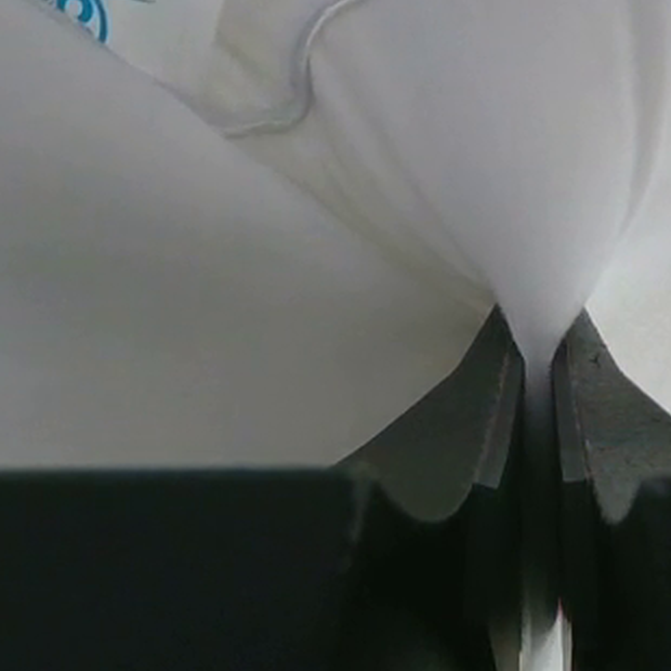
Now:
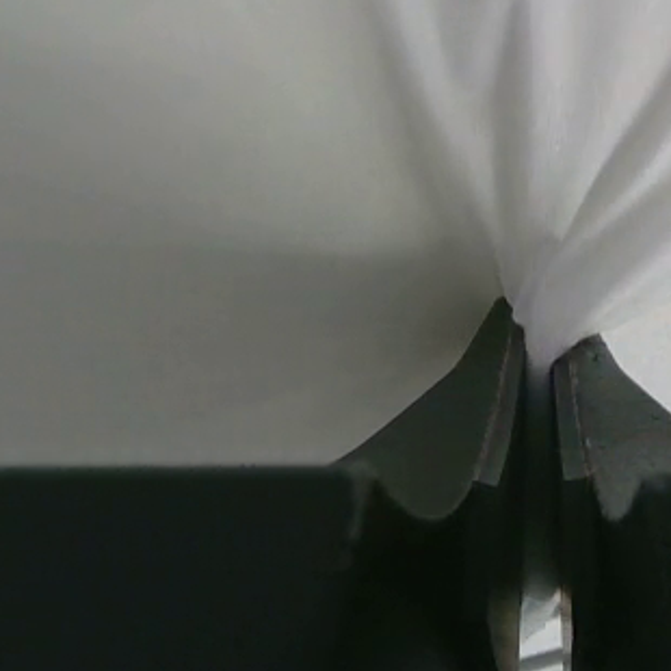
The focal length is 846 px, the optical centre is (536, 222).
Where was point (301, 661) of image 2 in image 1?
on the gripper
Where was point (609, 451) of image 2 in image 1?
on the gripper
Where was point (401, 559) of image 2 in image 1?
on the gripper
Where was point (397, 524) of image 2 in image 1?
on the gripper
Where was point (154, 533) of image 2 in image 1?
on the gripper
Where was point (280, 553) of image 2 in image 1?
on the gripper
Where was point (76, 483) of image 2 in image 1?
on the gripper
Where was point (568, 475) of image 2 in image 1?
on the gripper
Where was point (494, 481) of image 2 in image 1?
on the gripper
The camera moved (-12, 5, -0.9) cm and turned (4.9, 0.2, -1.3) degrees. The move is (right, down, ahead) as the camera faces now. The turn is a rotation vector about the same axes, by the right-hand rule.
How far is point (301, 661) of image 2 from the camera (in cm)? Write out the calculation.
Match in image 1: it moves with the camera, so can't triangulate
Estimated depth ≈ 3.1 cm
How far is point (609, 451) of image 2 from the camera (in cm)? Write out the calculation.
Match in image 1: it moves with the camera, so can't triangulate
Estimated depth ≈ 8.0 cm
